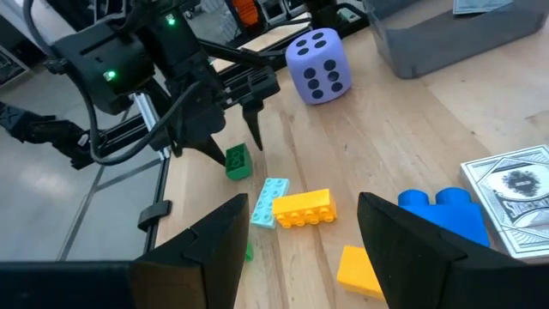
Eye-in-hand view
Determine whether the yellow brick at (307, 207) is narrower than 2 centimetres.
No.

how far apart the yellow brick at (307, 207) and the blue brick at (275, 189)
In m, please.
Somewhere around 0.069 metres.

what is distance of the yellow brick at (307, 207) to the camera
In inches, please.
Maybe 11.2 inches.

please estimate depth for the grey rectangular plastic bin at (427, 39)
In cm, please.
33.2 centimetres.

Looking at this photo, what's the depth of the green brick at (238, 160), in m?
It's about 0.389 metres away.

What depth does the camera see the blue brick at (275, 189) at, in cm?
34.5 centimetres or so.

